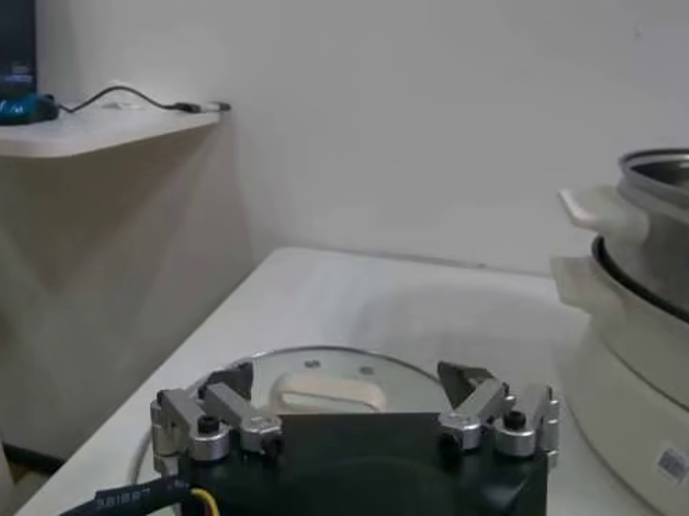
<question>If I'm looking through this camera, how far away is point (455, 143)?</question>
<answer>Approx. 0.664 meters</answer>
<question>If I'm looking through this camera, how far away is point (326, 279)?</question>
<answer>Approx. 0.655 meters</answer>
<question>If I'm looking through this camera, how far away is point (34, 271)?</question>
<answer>Approx. 0.957 meters</answer>
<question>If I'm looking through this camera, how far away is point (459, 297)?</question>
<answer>Approx. 0.620 meters</answer>
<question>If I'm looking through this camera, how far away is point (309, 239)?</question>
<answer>Approx. 0.770 meters</answer>
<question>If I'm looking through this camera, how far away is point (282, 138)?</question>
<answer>Approx. 0.722 meters</answer>
